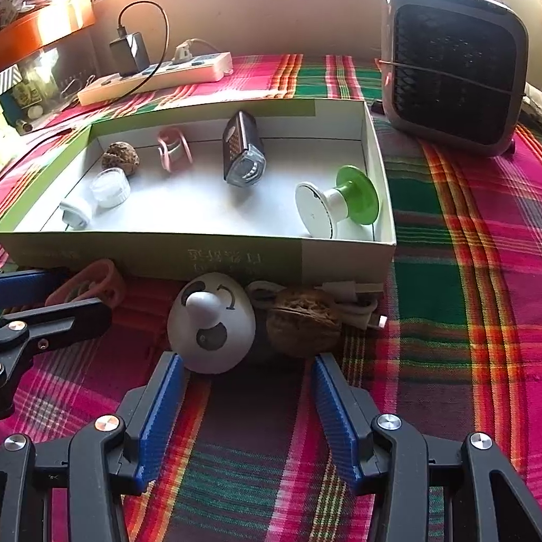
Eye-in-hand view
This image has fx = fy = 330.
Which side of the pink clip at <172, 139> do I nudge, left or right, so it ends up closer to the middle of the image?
left

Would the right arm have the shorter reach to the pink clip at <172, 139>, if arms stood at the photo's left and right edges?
no

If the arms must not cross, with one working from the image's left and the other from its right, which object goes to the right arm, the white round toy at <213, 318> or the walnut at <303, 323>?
the walnut

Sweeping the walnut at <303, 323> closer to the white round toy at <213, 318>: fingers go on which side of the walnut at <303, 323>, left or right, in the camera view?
right

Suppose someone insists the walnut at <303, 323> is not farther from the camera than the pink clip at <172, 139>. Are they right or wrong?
right

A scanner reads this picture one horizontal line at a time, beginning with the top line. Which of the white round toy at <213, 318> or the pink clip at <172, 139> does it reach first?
the pink clip

